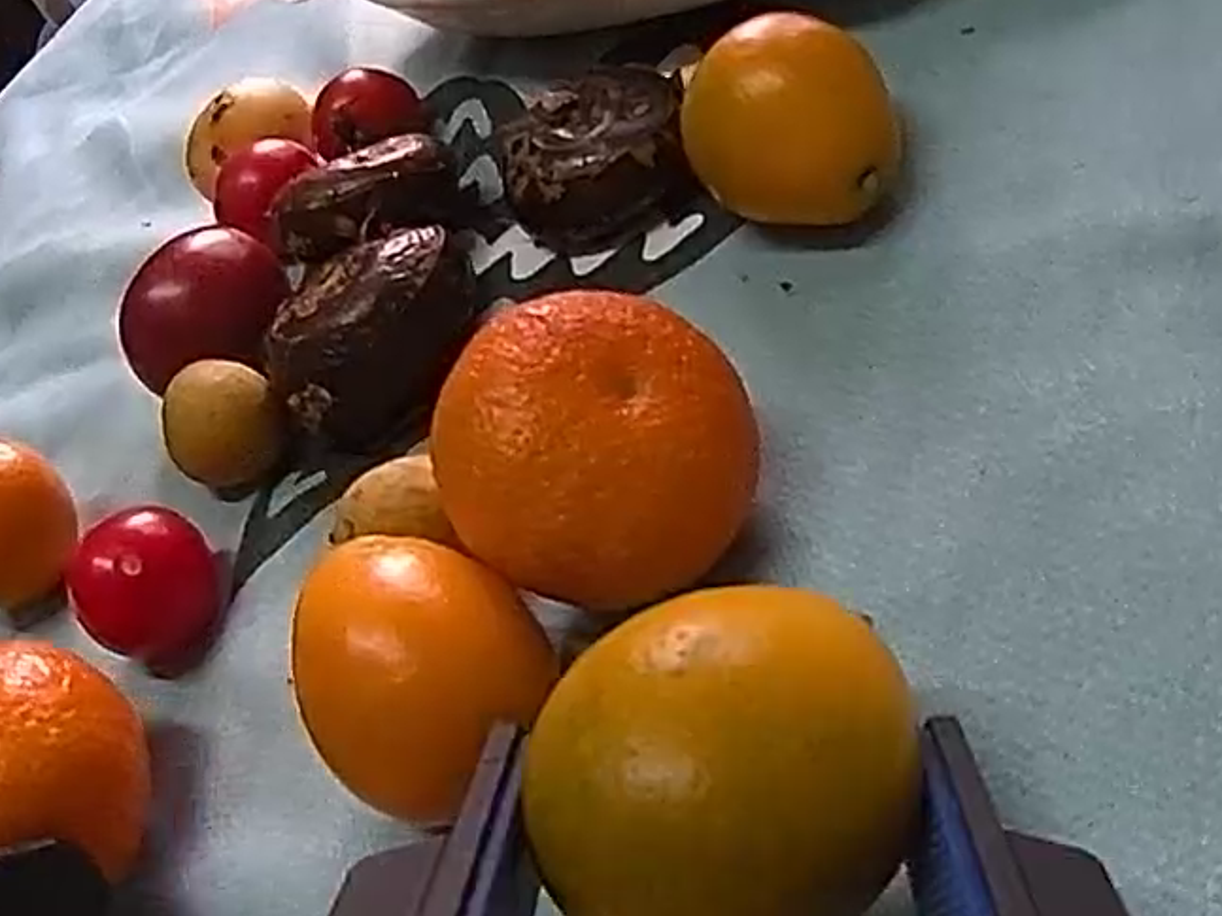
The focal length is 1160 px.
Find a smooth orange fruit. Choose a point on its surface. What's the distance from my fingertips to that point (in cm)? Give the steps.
Where the fingertips would meet: pixel (743, 779), depth ~ 12.9 cm
Smooth orange fruit: pixel (595, 433), depth ~ 14.6 cm
Ahead = object depth - fingertip depth = 14.6 - 12.9 = 1.7 cm
Right of the fingertips ~ -1.8 cm
Down from the fingertips ~ -4.0 cm
Distance = sqrt(ahead**2 + right**2 + down**2) = sqrt(1.7**2 + (-1.8)**2 + (-4.0)**2) = 4.7 cm
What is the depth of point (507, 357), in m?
0.153
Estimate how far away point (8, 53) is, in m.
1.416
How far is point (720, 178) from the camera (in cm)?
20.0
